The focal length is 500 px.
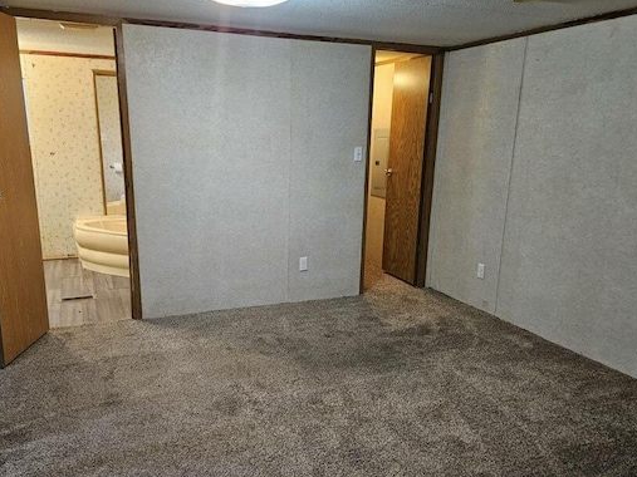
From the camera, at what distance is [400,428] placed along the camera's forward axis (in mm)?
2391

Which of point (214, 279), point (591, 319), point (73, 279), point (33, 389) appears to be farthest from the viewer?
point (73, 279)

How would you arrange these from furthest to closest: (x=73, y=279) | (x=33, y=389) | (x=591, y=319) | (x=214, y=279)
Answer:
1. (x=73, y=279)
2. (x=214, y=279)
3. (x=591, y=319)
4. (x=33, y=389)

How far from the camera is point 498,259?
3.89 meters

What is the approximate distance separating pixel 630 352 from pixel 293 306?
91.5 inches

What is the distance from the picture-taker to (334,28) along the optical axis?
3.55m

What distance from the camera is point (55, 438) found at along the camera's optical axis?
2.21m

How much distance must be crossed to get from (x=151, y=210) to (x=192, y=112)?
76cm

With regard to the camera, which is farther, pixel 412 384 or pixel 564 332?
pixel 564 332

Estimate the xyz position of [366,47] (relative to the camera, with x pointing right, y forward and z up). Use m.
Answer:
(0.37, 4.04, 1.51)

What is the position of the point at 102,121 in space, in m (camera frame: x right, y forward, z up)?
(-2.40, 5.54, 1.30)

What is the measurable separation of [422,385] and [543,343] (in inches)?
45.0

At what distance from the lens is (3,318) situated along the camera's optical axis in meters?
2.84

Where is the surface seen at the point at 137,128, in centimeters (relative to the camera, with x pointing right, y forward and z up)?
(-125, 345, 76)

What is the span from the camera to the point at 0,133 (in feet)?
9.41

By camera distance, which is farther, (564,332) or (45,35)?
(45,35)

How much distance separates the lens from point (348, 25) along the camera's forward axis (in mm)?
3456

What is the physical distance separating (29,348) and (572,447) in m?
3.15

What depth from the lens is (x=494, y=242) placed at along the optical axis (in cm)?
391

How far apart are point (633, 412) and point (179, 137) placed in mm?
3230

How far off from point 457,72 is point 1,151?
336cm

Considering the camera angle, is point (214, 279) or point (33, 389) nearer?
point (33, 389)

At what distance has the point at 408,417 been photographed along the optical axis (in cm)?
249
